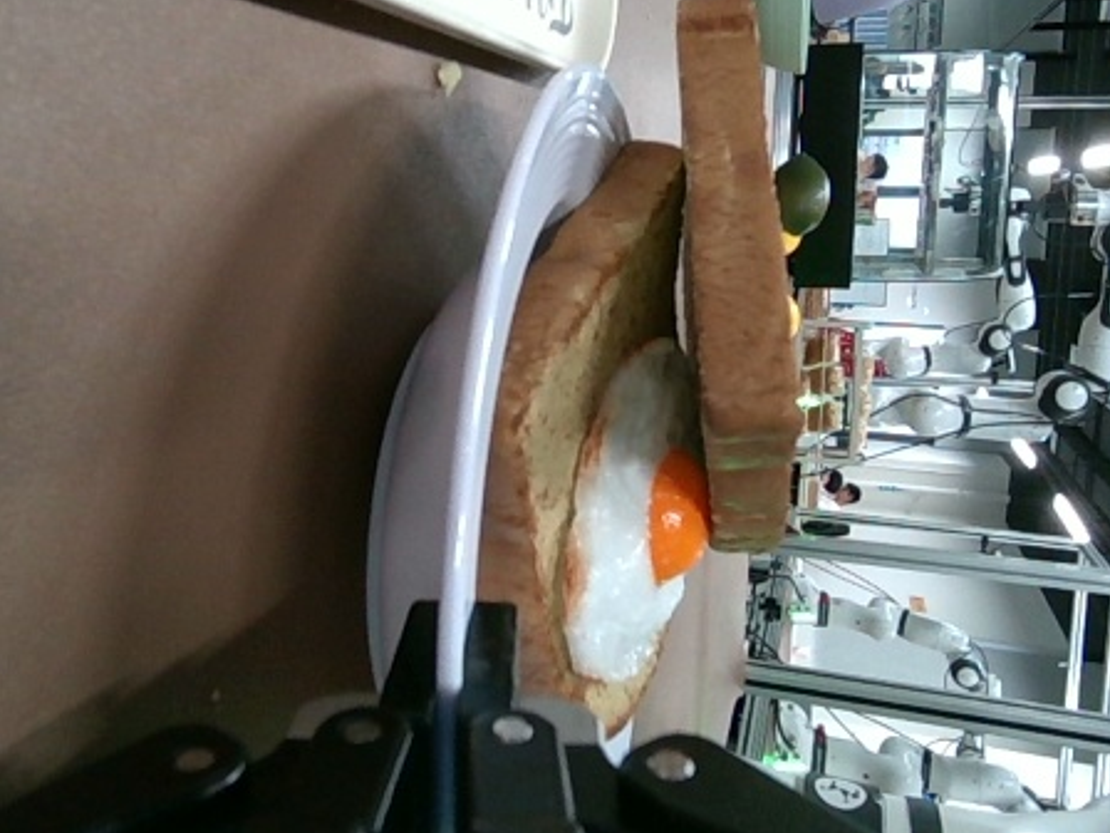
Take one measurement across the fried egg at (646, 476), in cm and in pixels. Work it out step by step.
Real size ≈ 8.2 cm
Edge pixels: (617, 682), (666, 338)
Size in pixels = √((666 - 617)² + (682 - 338)²) = 347 px
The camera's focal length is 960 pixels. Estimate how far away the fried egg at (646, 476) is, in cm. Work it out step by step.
Distance from the camera = focal length × real size / size in pixels = 960 × 8.2 / 347 = 22.7 cm
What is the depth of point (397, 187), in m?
0.203
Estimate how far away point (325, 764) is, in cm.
11.0
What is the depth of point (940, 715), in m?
1.348
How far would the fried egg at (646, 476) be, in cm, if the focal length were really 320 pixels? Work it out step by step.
Distance from the camera = focal length × real size / size in pixels = 320 × 8.2 / 347 = 7.6 cm
